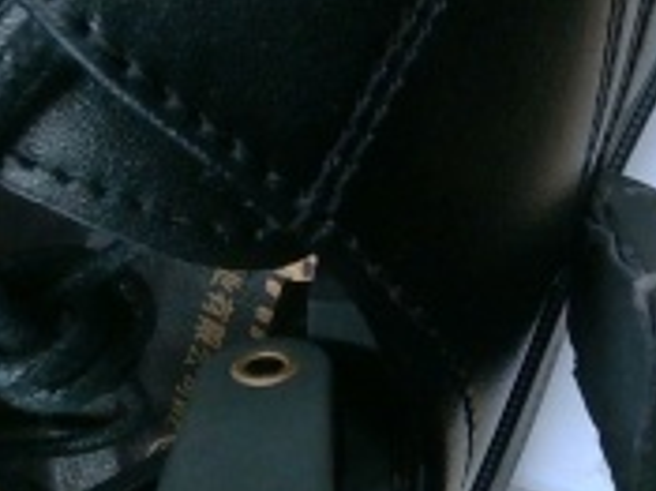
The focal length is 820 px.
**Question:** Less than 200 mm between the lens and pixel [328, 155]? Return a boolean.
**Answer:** true

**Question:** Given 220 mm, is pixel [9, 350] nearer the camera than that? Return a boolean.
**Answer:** true

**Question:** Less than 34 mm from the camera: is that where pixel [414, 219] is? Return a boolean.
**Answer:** false

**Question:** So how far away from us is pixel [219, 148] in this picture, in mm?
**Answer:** Pixel [219, 148] sits 80 mm from the camera.

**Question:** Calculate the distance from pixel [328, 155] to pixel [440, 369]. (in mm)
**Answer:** The vector from pixel [328, 155] to pixel [440, 369] has a length of 24 mm.

